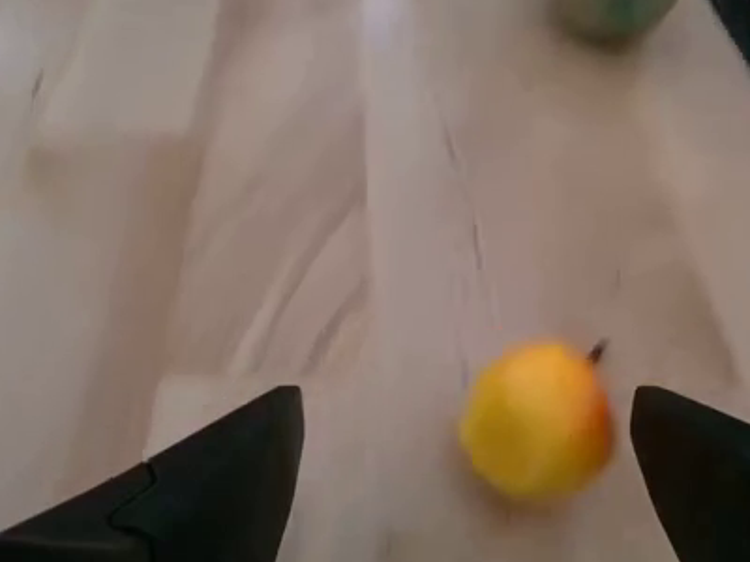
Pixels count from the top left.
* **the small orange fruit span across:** 29 millimetres
